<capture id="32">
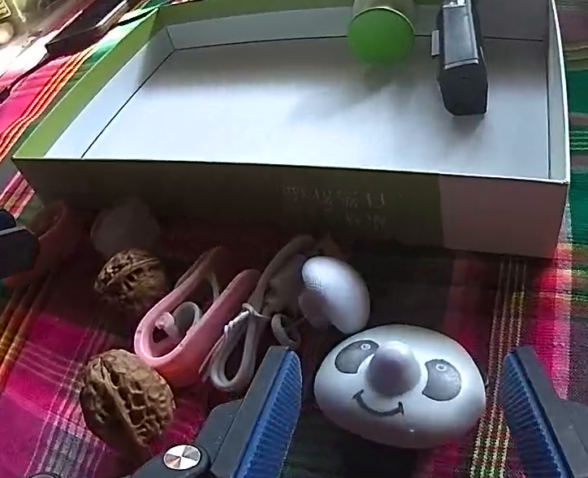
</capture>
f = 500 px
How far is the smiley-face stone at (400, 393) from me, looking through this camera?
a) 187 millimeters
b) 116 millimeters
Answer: b) 116 millimeters
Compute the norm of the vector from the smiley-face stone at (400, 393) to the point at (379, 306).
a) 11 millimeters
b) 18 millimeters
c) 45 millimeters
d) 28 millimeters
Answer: c) 45 millimeters
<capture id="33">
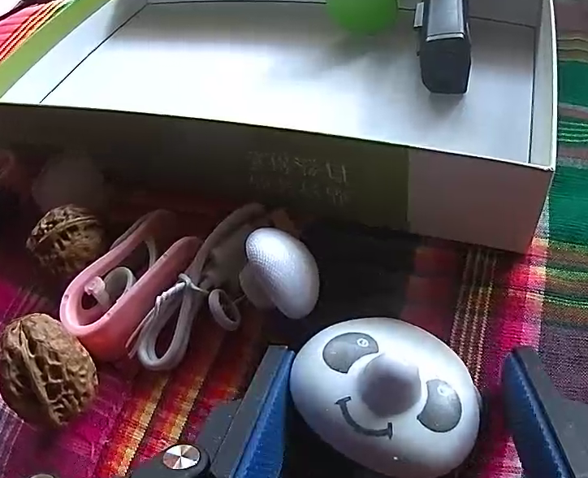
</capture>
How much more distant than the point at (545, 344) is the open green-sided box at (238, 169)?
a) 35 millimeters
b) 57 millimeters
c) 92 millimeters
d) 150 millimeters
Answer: a) 35 millimeters
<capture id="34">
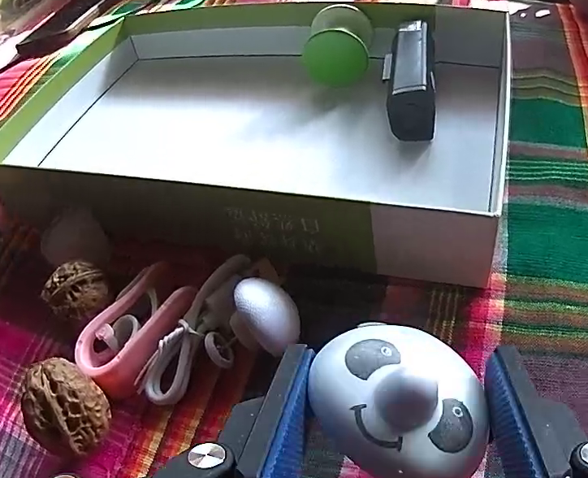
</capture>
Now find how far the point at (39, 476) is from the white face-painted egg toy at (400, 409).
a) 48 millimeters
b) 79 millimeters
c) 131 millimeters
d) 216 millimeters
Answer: c) 131 millimeters
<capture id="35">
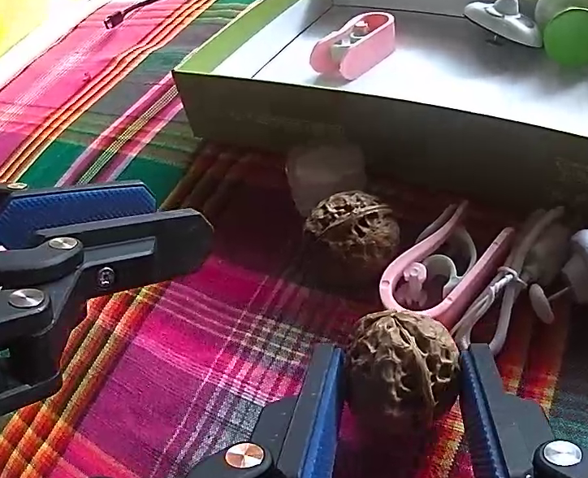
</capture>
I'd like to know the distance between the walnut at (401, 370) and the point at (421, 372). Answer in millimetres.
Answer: 4 millimeters
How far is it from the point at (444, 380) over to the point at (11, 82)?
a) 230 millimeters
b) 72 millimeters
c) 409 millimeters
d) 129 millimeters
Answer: c) 409 millimeters
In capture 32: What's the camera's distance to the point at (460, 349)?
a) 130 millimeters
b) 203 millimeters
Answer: a) 130 millimeters
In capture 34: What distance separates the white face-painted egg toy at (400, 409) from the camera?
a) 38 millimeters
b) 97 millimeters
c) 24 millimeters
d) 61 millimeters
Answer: b) 97 millimeters
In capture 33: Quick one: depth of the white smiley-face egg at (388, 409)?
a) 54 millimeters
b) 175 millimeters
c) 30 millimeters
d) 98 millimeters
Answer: d) 98 millimeters
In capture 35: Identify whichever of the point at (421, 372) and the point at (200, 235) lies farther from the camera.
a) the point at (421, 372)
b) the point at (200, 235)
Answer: b) the point at (200, 235)
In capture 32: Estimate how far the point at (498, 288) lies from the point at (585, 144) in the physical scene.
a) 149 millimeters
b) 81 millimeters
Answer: b) 81 millimeters
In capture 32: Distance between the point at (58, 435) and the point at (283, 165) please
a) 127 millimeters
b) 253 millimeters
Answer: a) 127 millimeters
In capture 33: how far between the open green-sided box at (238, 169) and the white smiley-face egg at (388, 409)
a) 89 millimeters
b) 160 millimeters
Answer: a) 89 millimeters
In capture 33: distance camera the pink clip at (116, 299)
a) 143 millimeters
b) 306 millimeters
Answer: a) 143 millimeters
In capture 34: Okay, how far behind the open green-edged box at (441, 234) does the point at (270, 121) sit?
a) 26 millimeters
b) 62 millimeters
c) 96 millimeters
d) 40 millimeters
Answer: c) 96 millimeters
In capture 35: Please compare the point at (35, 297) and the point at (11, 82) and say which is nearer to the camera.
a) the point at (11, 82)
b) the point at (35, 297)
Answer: b) the point at (35, 297)
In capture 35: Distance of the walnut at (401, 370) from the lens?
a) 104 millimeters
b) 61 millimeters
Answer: a) 104 millimeters
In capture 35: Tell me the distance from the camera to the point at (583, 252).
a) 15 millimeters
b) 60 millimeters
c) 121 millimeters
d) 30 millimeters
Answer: c) 121 millimeters
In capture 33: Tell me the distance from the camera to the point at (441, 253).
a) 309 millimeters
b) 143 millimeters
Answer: b) 143 millimeters
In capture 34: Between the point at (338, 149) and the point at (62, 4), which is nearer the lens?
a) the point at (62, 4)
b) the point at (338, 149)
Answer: b) the point at (338, 149)
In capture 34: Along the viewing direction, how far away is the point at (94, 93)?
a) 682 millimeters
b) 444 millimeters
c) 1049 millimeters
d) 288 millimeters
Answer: d) 288 millimeters
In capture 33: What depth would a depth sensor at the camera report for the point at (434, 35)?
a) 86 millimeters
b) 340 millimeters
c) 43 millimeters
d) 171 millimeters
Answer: d) 171 millimeters
